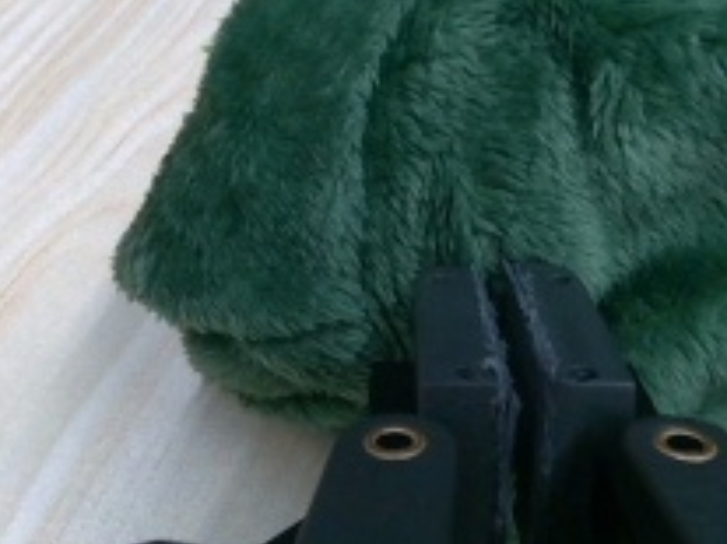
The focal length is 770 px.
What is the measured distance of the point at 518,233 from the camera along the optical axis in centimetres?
9.0

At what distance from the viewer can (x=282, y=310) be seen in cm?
10.9

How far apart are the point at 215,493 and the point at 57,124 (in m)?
0.10

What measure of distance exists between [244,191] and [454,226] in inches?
1.29

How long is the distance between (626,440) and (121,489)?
107 mm

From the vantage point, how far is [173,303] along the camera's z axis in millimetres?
112

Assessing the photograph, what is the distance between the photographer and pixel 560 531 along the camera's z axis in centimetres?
7.6

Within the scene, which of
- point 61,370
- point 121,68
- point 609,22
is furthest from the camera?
point 121,68

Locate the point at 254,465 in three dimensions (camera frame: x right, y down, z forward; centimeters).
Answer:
(-2.0, 3.7, 14.8)

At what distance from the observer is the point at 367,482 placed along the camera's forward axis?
2.56 inches

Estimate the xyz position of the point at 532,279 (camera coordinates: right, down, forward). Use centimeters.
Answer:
(2.0, 0.1, 8.8)

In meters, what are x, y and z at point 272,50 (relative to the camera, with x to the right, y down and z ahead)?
(-0.013, -0.031, 0.108)

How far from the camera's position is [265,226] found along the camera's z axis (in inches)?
4.22

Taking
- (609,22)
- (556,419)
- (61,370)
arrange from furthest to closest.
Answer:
(61,370) > (609,22) > (556,419)

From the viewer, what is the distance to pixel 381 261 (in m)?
0.10

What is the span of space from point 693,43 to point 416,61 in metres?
0.04

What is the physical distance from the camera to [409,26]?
0.338ft

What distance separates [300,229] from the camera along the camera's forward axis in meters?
0.11

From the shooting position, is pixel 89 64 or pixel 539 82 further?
pixel 89 64

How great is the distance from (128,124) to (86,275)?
0.136ft

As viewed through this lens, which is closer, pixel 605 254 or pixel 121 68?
pixel 605 254

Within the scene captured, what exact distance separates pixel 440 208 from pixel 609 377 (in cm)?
2.9

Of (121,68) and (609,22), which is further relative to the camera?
(121,68)
